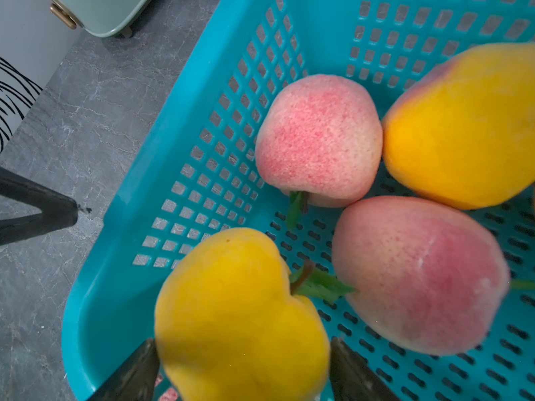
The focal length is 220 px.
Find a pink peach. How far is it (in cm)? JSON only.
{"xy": [422, 262], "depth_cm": 9.3}
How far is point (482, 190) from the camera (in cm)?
11.0
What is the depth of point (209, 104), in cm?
12.3
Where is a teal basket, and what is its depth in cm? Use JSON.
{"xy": [193, 189], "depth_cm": 13.5}
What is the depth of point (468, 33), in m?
0.122
